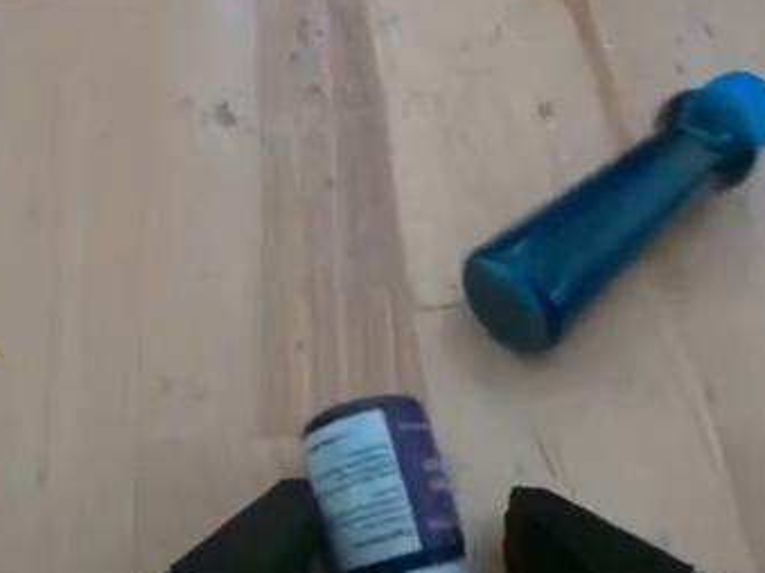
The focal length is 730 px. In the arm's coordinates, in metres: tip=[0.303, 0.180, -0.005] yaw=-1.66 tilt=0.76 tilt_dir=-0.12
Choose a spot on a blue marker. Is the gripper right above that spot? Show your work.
Blue marker: pixel (538, 271)
Going straight down, the gripper lands at: (405, 507)
Gap right in the picture: about 0.018 m
Gap up in the picture: about 0.031 m
Picture right, in the arm's axes = (cos(yaw), sin(yaw)) = (cos(-1.66), sin(-1.66)) = (-0.089, -0.996)
Picture up, in the arm's axes = (-sin(yaw), cos(yaw)) = (0.996, -0.089)
Move = gap right * picture right + gap up * picture up = 0.018 * (-0.089, -0.996) + 0.031 * (0.996, -0.089) = (0.029, -0.021) m
Goal = tip + move = (0.303, 0.180) + (0.029, -0.021) = (0.332, 0.159) m
Length of the move = sqrt(0.029^2 + (-0.021)^2) = 0.036 m
Lined up (within 0.02 m)? 0.036 >= 0.02, so no
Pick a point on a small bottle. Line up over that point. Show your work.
Small bottle: pixel (371, 456)
Going straight down, the gripper lands at: (405, 507)
Gap right in the picture: about -0.006 m
Gap up in the picture: about 0.002 m
Picture right, in the arm's axes = (cos(yaw), sin(yaw)) = (cos(-1.66), sin(-1.66)) = (-0.089, -0.996)
Picture up, in the arm's axes = (-sin(yaw), cos(yaw)) = (0.996, -0.089)
Move = gap right * picture right + gap up * picture up = -0.006 * (-0.089, -0.996) + 0.002 * (0.996, -0.089) = (0.003, 0.006) m
Goal = tip + move = (0.303, 0.180) + (0.003, 0.006) = (0.306, 0.186) m
Length of the move = sqrt(0.003^2 + 0.006^2) = 0.007 m
Lined up before the move (within 0.02 m)? 0.007 < 0.02, so yes
